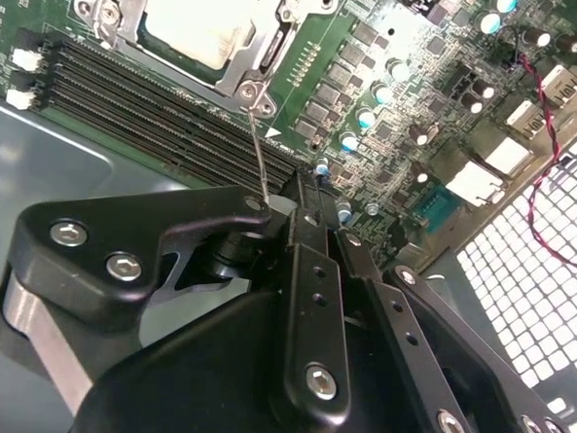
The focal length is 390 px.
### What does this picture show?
A black robotic gripper reaches over a green computer motherboard with a processor, long dark memory slots and many small components, inside a metal case.

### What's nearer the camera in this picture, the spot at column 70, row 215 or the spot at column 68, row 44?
the spot at column 70, row 215

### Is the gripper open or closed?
Closed, or nearly so

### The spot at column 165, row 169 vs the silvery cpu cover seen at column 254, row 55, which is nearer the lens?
the silvery cpu cover seen at column 254, row 55

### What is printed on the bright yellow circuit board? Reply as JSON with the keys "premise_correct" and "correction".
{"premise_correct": false, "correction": "The circuit board is green, not bright yellow."}

